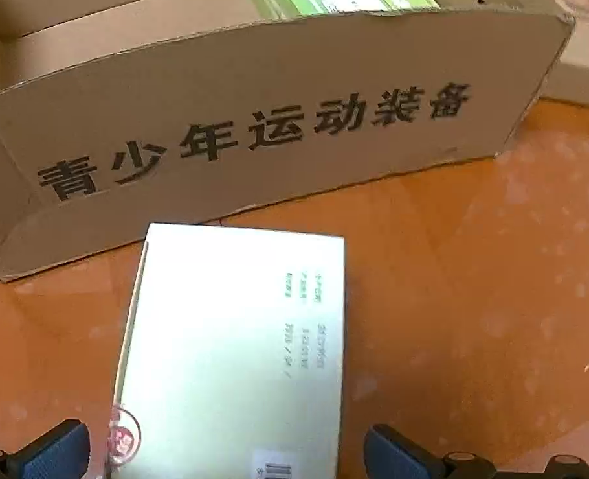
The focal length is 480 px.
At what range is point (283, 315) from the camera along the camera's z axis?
0.456 ft

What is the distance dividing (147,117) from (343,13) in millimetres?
78

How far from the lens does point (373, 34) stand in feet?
0.54

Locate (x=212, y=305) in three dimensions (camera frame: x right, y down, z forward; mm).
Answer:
(-24, 19, 138)

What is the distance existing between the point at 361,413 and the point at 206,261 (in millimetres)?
101

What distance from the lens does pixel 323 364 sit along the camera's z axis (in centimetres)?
13.3

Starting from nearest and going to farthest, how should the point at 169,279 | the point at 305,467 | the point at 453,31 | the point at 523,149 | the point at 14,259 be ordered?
the point at 305,467 → the point at 169,279 → the point at 453,31 → the point at 14,259 → the point at 523,149

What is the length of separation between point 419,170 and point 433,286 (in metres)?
0.07

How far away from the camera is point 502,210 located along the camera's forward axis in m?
0.26

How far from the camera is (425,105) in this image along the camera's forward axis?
0.688ft

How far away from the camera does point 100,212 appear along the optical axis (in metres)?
0.20

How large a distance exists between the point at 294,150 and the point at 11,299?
0.15 m

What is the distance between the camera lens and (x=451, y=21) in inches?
6.65

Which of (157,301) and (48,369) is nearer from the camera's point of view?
(157,301)

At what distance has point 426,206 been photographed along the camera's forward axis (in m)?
0.25

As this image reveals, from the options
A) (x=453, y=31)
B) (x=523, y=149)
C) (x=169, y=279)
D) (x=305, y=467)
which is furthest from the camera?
(x=523, y=149)

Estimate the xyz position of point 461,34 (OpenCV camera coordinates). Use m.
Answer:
(0.070, -0.085, 0.177)

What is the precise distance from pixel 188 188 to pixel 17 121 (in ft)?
0.27

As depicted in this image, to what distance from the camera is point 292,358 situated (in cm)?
13.3

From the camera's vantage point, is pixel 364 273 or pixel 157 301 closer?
pixel 157 301

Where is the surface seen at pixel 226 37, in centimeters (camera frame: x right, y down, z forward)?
(-2.0, -6.7, 14.8)

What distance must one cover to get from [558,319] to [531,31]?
5.65 inches

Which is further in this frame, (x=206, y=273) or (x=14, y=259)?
(x=14, y=259)
